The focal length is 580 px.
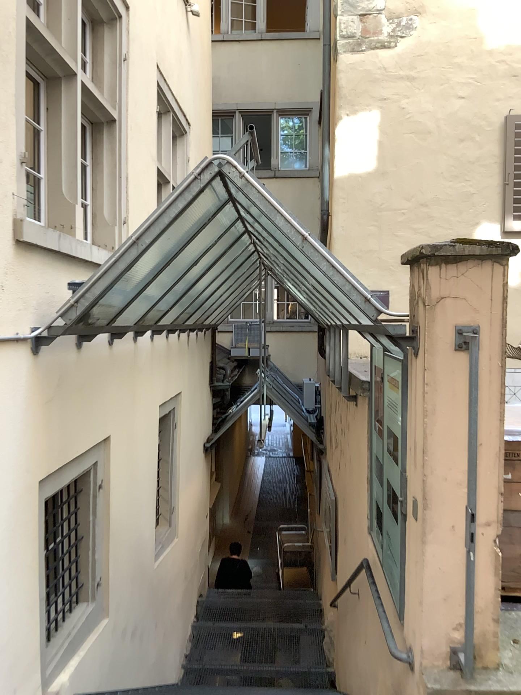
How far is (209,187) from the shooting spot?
9.96 feet

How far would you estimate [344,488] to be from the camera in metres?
4.96

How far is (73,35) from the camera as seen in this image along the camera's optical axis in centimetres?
369

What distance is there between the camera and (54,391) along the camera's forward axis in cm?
315

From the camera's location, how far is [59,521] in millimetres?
3705

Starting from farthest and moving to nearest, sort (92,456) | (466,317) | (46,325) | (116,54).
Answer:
(116,54) → (92,456) → (46,325) → (466,317)

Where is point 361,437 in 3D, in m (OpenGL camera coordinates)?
(0.77, -0.71, -4.51)

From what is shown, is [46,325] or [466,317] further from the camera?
[46,325]

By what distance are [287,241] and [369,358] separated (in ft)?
5.56

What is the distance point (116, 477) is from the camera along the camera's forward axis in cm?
450

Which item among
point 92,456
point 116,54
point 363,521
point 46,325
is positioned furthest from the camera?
point 116,54

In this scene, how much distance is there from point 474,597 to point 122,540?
3081 mm

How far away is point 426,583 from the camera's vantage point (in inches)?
99.9

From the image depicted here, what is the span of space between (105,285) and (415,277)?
150 cm

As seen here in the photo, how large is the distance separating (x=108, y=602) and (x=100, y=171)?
321 centimetres

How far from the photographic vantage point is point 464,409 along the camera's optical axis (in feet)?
7.97

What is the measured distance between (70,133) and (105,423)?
1923 millimetres

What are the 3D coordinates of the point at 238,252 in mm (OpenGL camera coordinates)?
(-172, 700, -4395)

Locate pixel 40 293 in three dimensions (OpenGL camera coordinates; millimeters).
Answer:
(-1119, 265, -2959)

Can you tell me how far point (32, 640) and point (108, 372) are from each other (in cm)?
175

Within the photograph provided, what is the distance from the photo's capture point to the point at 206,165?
280 cm
